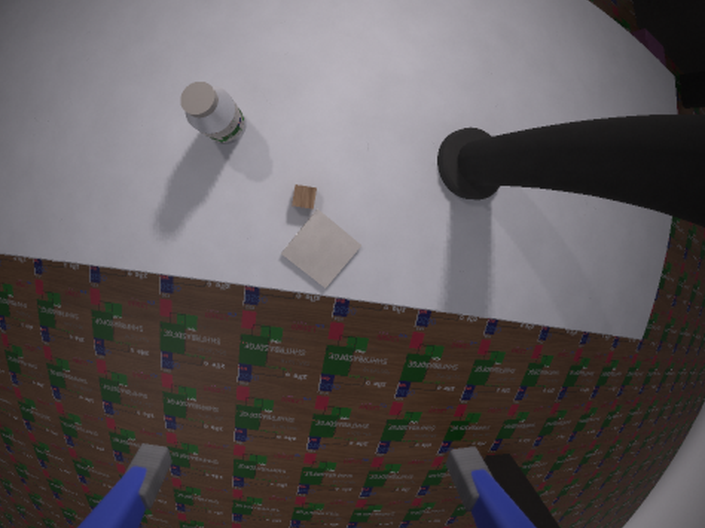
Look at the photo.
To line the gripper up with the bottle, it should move 8.2 centimetres to the left and 16.1 centimetres up.
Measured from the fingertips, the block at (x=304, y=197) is 29.9 centimetres away.
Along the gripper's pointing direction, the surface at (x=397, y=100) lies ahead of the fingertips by 31.5 centimetres.
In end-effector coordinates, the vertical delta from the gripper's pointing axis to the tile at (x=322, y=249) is 2.3 centimetres up.
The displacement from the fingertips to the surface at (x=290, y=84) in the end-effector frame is 2.1 centimetres to the left, 22.0 centimetres up and 31.1 centimetres forward.
